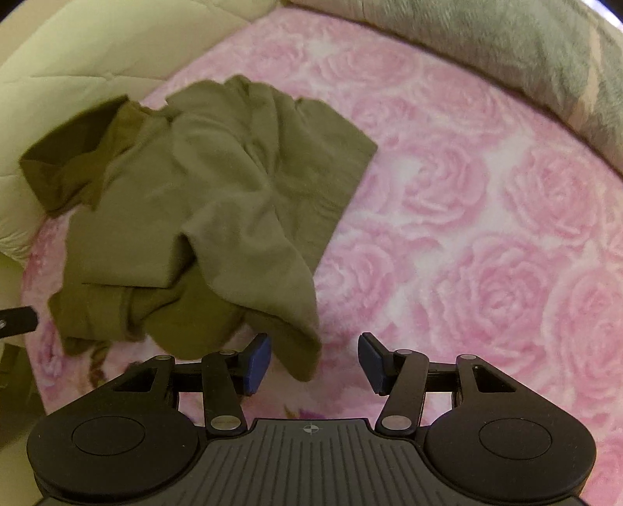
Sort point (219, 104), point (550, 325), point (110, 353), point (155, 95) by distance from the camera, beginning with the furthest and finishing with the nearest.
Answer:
point (155, 95)
point (219, 104)
point (110, 353)
point (550, 325)

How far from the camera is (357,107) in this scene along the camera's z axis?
0.281 m

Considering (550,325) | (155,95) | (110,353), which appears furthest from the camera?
(155,95)

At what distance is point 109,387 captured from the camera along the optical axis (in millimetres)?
64

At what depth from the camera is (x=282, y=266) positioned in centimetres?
19.4

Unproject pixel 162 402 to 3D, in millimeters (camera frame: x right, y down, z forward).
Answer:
(-38, 33, 62)

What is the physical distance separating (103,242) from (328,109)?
0.269m

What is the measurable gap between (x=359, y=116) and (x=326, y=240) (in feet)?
0.500

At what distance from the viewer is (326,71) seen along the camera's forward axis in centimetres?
31.3

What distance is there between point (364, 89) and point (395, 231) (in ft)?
0.626

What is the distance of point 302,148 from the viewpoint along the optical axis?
0.798 feet

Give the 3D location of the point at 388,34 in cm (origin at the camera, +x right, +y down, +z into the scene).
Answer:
(12.0, -36.6, 32.5)

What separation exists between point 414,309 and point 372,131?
18.0 centimetres

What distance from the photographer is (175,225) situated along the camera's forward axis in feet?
0.713

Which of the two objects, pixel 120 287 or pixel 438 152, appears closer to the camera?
pixel 120 287

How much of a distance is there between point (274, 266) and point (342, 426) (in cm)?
14.2

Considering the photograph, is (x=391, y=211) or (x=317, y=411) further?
(x=391, y=211)

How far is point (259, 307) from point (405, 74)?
0.326m

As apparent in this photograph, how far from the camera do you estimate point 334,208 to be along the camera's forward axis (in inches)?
9.23

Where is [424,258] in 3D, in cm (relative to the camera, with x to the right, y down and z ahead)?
(8.8, -1.0, 21.5)

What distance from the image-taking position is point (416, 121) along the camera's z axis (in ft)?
0.855

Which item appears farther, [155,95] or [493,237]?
[155,95]

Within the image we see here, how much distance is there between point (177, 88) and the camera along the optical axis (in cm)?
37.5
